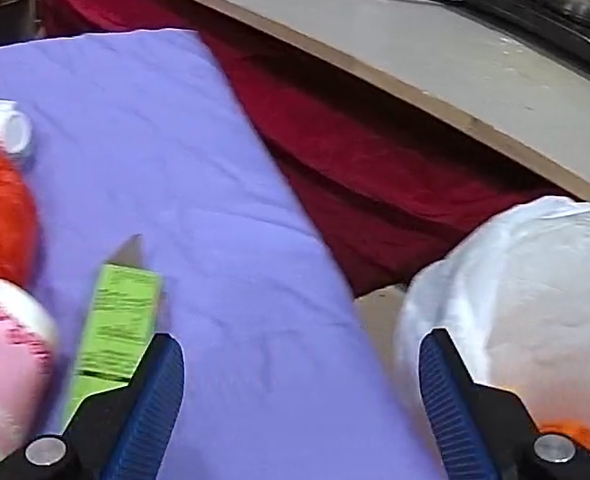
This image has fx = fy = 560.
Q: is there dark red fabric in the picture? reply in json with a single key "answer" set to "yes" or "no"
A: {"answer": "yes"}
Q: Could you figure out which of the spot at [254, 384] and the flat green carton located at [117, 334] is farther away?
A: the spot at [254, 384]
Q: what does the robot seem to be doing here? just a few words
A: moving items between table and bag
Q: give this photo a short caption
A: gripper over a cloth-covered table beside a white bag
Q: what's the real distance the flat green carton located at [117, 334] to the spot at [243, 336]
A: 0.078m
